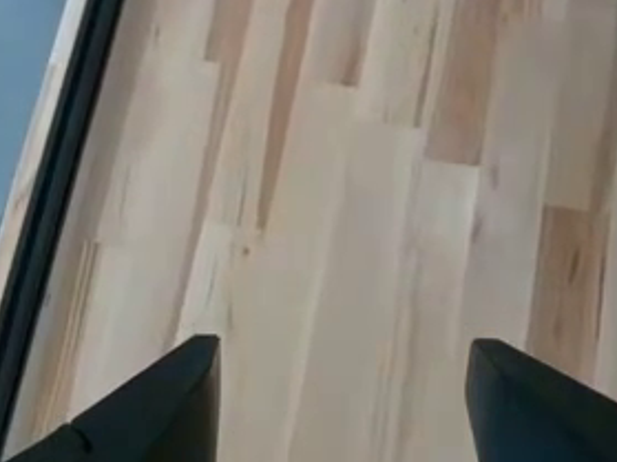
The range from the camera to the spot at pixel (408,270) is 474 mm.
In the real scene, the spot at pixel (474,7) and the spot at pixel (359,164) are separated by 146 mm, point to point.
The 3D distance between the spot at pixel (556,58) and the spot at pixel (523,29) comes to 31 mm.
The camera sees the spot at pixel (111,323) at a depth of 474 mm.
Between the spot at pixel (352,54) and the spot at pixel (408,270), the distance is 163 mm.
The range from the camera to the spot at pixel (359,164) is 495 mm.
